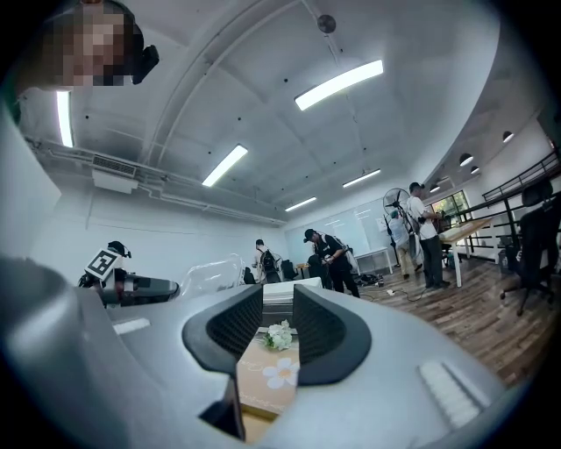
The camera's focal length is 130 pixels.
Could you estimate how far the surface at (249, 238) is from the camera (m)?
4.663 m

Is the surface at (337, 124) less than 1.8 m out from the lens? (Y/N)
N

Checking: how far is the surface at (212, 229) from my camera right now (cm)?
368.6 cm

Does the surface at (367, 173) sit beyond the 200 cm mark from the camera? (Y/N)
Y

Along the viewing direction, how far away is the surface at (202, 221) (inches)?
137.8 in

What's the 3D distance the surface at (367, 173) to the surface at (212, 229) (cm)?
482.7 cm

